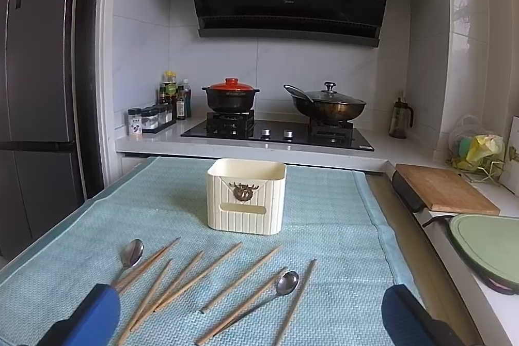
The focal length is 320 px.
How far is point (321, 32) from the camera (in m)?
1.344
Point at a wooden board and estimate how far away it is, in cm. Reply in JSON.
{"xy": [445, 191], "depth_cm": 71.7}
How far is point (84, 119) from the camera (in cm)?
109.4
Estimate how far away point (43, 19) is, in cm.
97.0
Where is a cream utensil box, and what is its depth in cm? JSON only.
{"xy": [244, 191], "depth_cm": 64.2}
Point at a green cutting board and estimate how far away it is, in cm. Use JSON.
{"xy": [497, 243], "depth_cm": 48.6}
